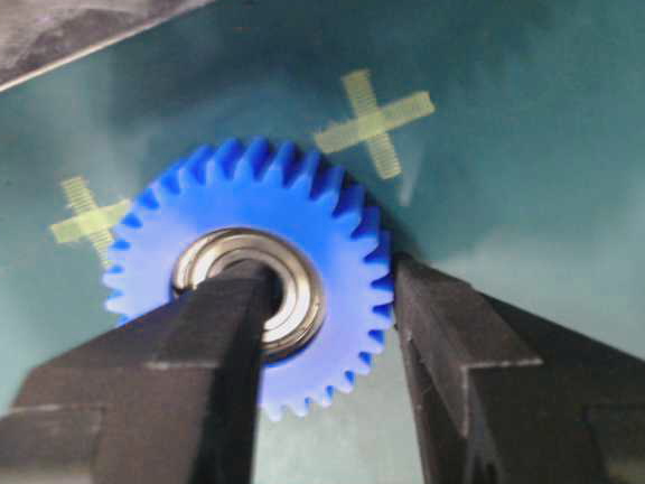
Give me the range from the camera to the small gear at column 339, row 259.
=> 168 millimeters
Estimate the distance between the camera and point column 297, row 184.
=> 164 millimeters
Need depth of point column 304, row 94 from the camera.
=> 157 millimeters
When you look at this photo, can you tell me which of the two, point column 5, row 2 or point column 108, row 82, is positioned farther away from the camera that took it?
=> point column 108, row 82
Give me the range from the camera to point column 325, row 202.
=> 165 millimeters
